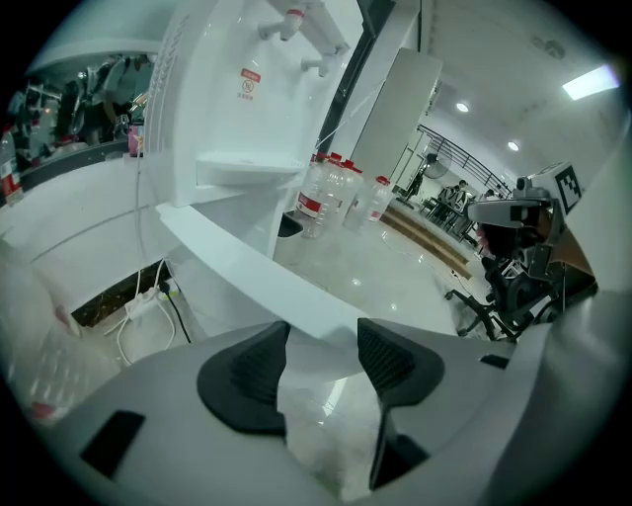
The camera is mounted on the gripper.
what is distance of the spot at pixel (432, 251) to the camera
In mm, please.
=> It's 1708 millimetres away.
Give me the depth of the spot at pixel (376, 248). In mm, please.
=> It's roughly 1180 millimetres from the lens.
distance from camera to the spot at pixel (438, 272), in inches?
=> 51.6 inches, roughly.
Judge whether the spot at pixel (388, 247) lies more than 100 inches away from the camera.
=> no
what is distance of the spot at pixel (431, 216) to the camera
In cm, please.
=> The depth is 246.9 centimetres.
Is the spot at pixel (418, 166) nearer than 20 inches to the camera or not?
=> no
